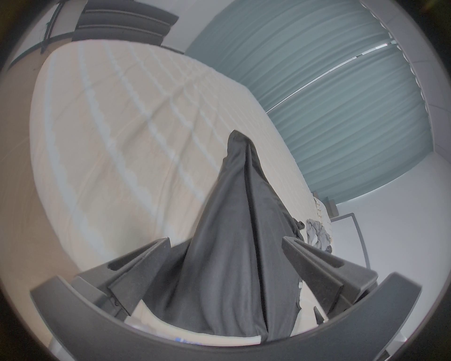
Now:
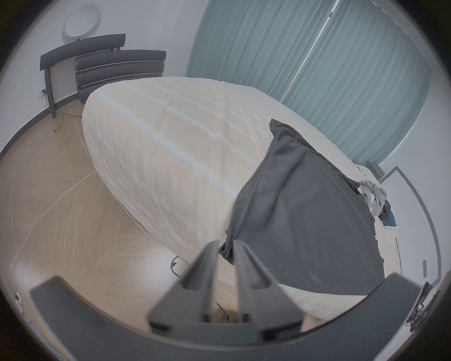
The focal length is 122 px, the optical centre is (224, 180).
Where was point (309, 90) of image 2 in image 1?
[299, 113]
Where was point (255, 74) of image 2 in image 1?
[255, 75]
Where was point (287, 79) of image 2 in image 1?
[282, 93]
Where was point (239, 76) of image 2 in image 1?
[239, 70]
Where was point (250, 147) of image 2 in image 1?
[153, 169]
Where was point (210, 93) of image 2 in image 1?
[168, 76]
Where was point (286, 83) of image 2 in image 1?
[280, 96]
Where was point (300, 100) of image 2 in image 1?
[285, 118]
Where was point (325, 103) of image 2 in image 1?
[308, 130]
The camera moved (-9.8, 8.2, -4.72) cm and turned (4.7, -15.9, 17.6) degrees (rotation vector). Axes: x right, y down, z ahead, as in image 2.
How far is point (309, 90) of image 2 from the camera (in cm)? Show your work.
Match in image 1: (299, 113)
Lens distortion: too large to triangulate
Estimated depth ≈ 105.1 cm
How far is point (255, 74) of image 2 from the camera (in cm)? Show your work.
Match in image 1: (255, 75)
Lens distortion: too large to triangulate
Estimated depth ≈ 123.6 cm
